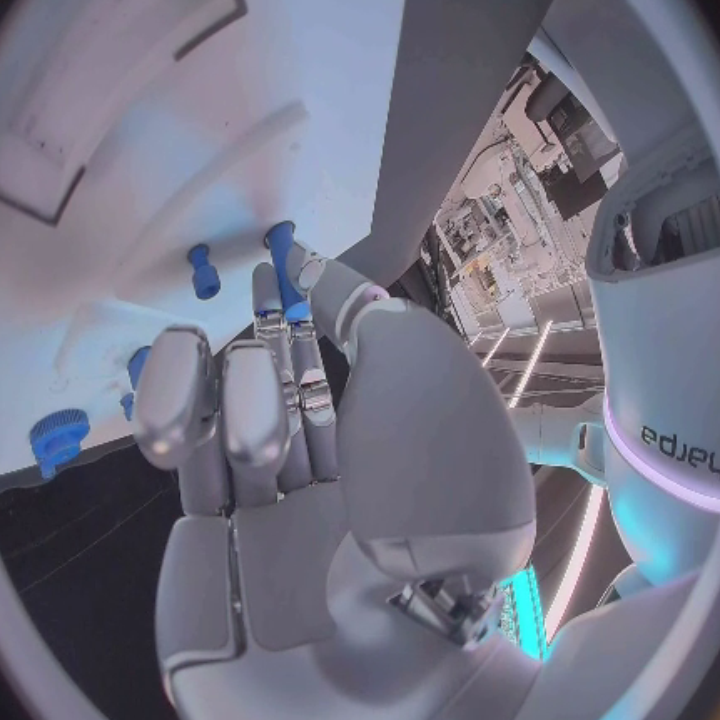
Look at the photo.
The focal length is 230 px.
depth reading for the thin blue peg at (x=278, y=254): 12.1 cm.
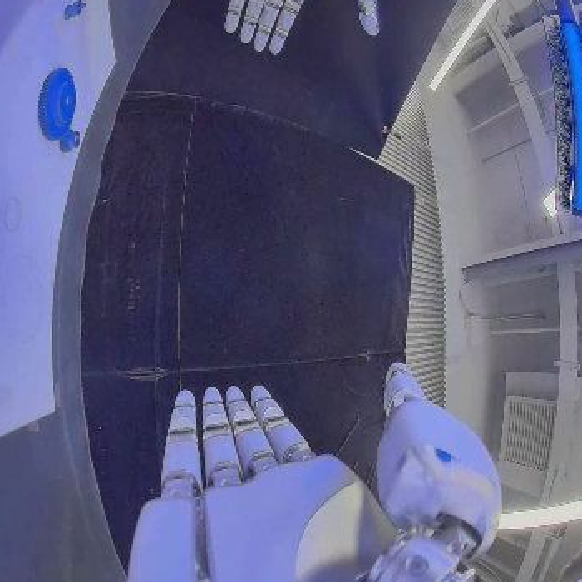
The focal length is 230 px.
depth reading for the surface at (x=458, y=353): 126.8 cm.
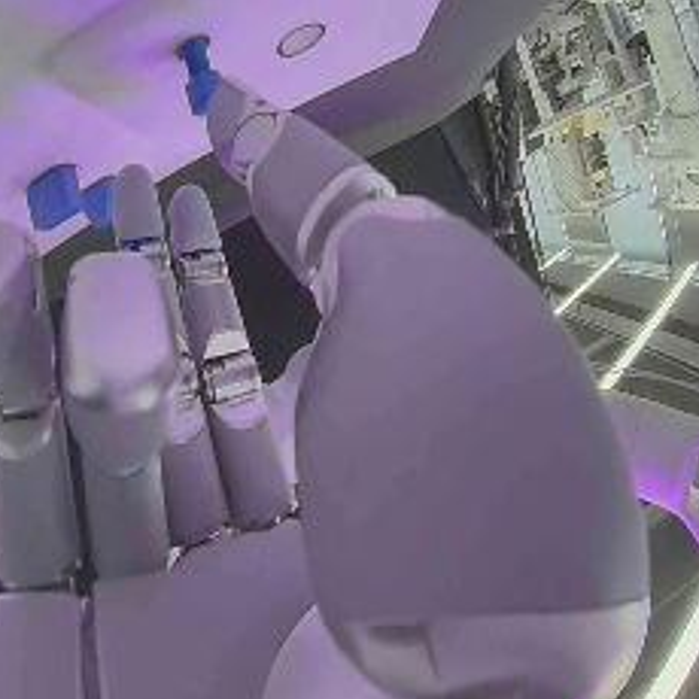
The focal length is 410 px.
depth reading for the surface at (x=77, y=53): 9.1 cm.
